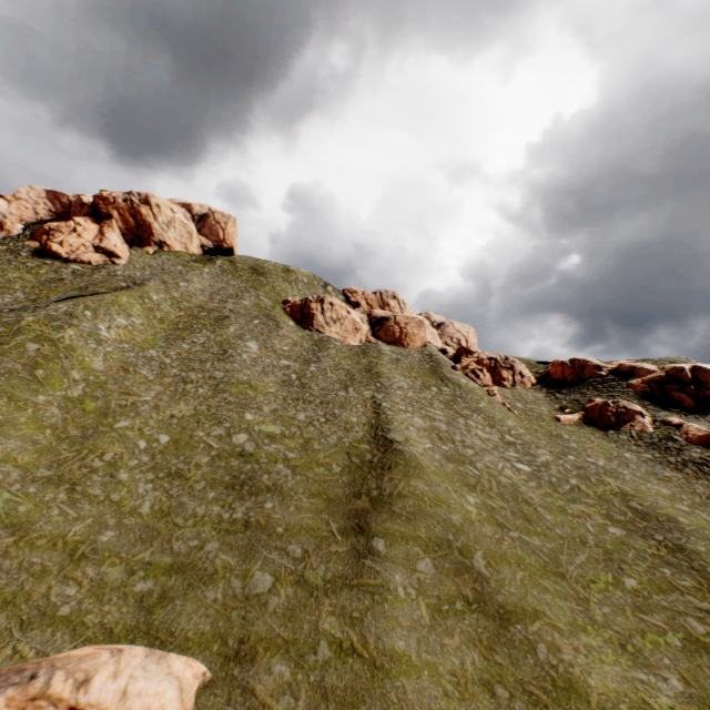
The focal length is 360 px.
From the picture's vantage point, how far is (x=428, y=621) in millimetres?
16734

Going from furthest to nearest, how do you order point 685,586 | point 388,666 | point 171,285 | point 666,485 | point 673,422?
point 171,285
point 673,422
point 666,485
point 685,586
point 388,666

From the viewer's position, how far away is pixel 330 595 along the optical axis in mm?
17312

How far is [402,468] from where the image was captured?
26.5 meters

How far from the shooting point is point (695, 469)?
33219 mm

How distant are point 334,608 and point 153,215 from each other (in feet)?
242

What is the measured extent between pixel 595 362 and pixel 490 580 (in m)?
47.0

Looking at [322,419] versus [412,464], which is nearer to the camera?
[412,464]

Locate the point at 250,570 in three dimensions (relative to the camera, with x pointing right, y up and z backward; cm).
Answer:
(-544, -1119, -1841)

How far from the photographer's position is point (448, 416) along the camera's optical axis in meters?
37.4

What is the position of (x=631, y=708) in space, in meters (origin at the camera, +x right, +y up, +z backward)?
(11.18, -14.28, -14.34)

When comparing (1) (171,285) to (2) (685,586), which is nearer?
(2) (685,586)

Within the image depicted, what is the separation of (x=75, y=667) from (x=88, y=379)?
23.9 meters

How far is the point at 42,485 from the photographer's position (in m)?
21.1

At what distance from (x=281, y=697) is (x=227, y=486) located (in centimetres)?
1296

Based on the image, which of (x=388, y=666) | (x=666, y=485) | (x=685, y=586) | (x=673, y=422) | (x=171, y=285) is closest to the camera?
(x=388, y=666)

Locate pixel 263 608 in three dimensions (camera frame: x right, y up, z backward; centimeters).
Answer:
(-427, -1183, -1656)

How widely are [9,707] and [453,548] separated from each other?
62.8 ft

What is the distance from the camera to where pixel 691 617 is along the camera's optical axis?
61.3ft

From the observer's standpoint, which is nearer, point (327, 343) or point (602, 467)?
point (602, 467)

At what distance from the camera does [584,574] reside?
2102 centimetres

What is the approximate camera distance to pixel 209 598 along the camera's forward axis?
16.9 meters

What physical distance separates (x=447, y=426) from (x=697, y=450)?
80.4 ft
